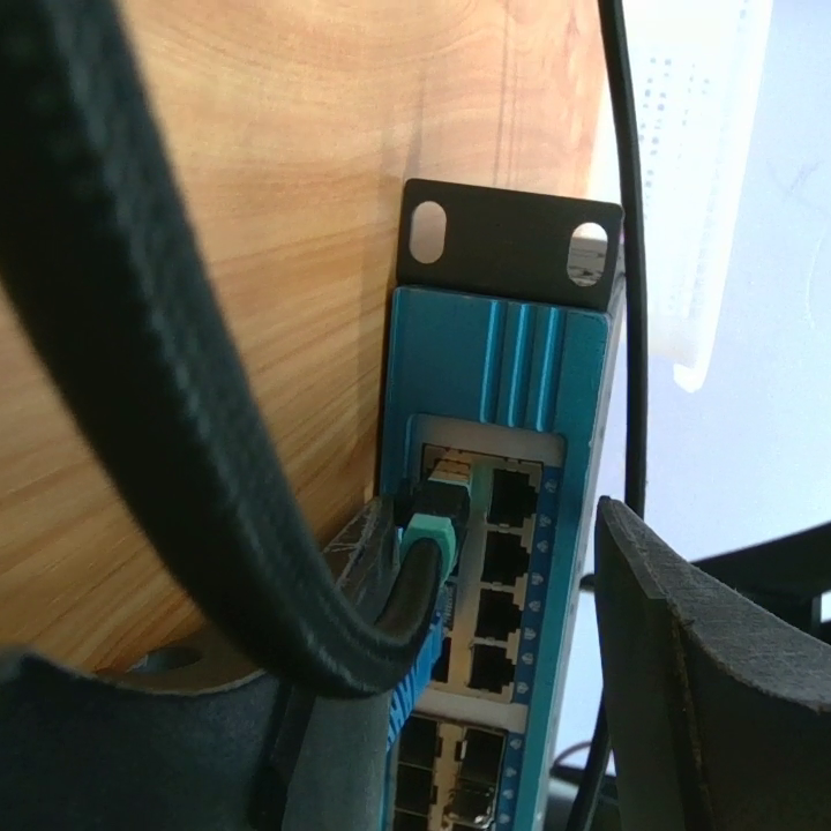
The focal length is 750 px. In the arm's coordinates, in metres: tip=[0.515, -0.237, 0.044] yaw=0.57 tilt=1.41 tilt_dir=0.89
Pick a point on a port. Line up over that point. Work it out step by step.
Port: at (516, 498)
Going straight down, the gripper lands at: (505, 517)
Gap right in the image ≈ 0.001 m
Gap up in the image ≈ 0.005 m
Image right, in the arm's axes = (cos(yaw), sin(yaw)) = (cos(0.57), sin(0.57)) = (0.842, 0.540)
Image up, in the arm's axes = (-sin(yaw), cos(yaw)) = (-0.540, 0.842)
Move = gap right * image right + gap up * image up = 0.001 * (0.842, 0.540) + 0.005 * (-0.540, 0.842) = (-0.002, 0.005) m
New position = tip + move = (0.515, -0.237) + (-0.002, 0.005) = (0.513, -0.232) m
Length of the move = sqrt((-0.002)^2 + 0.005^2) = 0.005 m
Lined up before moving (within 0.02 m)? 0.005 < 0.02, so yes
